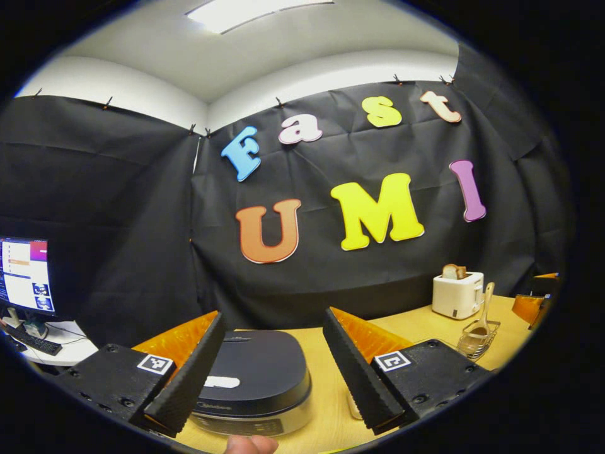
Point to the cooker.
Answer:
(258, 369)

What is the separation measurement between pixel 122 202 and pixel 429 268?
4.333 ft

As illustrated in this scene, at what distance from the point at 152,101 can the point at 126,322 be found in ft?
6.153

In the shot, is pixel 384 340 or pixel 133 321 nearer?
pixel 384 340

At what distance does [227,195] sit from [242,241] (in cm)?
31.8

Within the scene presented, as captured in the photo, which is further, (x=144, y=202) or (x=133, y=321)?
(x=144, y=202)

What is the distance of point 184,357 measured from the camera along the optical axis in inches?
2.70

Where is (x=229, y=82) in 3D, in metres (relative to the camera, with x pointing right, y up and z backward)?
(-0.693, 1.763, -1.484)

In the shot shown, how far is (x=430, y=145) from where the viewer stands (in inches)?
26.98

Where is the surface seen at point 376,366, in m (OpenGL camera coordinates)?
(0.037, -0.072, -0.066)

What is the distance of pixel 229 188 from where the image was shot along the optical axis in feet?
3.250

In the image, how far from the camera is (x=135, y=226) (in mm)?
673

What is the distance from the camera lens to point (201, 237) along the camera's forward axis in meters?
0.918

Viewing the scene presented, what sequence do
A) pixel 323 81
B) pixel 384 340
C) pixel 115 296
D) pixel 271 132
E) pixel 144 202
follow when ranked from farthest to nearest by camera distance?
pixel 323 81
pixel 271 132
pixel 144 202
pixel 115 296
pixel 384 340

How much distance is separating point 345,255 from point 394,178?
0.398 meters

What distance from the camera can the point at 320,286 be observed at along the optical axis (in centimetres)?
73.2

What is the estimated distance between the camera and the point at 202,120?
1.594 meters

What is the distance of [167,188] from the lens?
0.854 m
